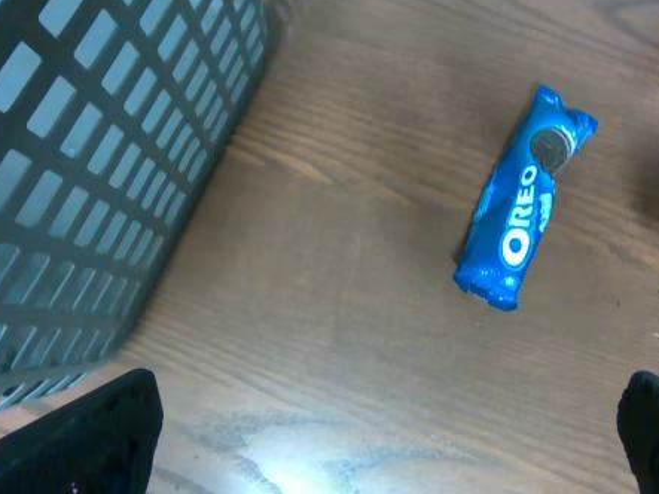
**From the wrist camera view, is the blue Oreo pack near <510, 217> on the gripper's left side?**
Nope.

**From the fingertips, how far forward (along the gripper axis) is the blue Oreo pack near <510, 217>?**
10.9 inches.

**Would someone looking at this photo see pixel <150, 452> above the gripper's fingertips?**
Nope.

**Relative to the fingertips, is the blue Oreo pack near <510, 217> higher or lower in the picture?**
Higher.

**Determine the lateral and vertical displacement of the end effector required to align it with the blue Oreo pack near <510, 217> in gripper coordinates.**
3.8 inches to the right, 3.5 inches down.

